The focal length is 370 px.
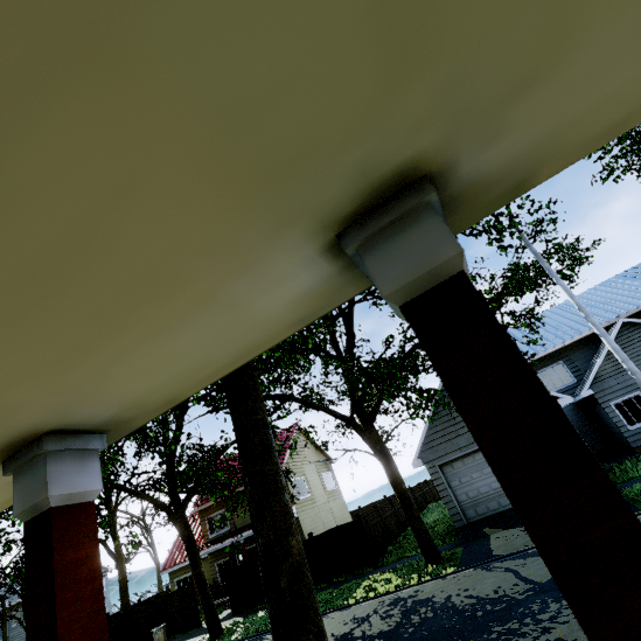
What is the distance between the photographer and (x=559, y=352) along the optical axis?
2314 centimetres

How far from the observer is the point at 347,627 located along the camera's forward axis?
10632 mm

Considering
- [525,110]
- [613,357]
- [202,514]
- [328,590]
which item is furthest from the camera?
[202,514]

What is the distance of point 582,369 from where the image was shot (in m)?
22.5

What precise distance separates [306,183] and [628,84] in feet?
2.11

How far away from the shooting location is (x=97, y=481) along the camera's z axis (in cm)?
111

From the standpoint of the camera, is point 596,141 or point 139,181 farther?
point 596,141

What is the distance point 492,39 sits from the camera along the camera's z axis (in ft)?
1.78

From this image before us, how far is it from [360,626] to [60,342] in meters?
12.8

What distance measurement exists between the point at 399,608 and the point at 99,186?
43.2ft

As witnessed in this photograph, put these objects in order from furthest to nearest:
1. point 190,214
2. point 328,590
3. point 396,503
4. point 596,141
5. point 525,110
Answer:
point 396,503 > point 328,590 > point 596,141 > point 525,110 > point 190,214

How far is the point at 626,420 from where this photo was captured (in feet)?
61.3

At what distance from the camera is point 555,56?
2.01ft

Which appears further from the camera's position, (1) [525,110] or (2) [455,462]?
(2) [455,462]

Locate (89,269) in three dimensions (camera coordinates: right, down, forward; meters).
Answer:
(-0.38, -0.08, 0.60)

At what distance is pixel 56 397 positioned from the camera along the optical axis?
0.89 metres

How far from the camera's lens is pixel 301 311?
99 centimetres

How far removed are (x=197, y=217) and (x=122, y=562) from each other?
3514 centimetres

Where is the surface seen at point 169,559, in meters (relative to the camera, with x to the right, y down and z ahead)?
(-11.81, 18.65, 28.21)

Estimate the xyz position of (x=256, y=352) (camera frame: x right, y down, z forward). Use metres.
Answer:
(-0.19, 0.09, 1.10)

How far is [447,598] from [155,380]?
11888 millimetres

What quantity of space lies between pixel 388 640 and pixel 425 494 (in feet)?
77.8

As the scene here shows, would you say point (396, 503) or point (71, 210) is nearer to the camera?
point (71, 210)
